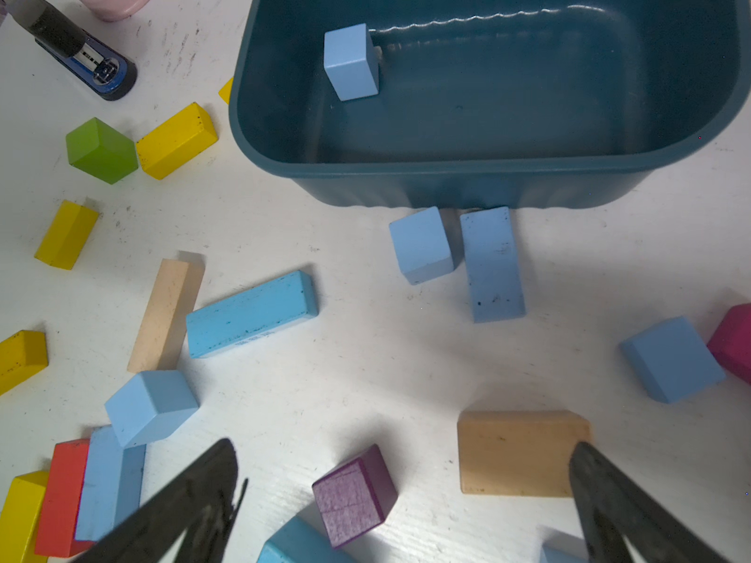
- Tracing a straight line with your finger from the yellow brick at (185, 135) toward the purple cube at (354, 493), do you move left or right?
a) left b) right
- b) right
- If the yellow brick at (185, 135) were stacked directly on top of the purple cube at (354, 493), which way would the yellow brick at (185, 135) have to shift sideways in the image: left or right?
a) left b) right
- b) right
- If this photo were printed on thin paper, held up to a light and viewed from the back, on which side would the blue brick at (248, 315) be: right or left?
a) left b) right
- b) right
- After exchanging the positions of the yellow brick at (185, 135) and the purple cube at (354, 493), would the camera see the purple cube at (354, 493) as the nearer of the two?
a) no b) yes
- a) no
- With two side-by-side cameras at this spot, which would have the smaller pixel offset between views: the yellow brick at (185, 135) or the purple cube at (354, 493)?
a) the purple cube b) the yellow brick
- b) the yellow brick
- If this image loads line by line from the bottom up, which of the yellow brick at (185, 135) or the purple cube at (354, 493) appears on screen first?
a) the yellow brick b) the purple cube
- b) the purple cube
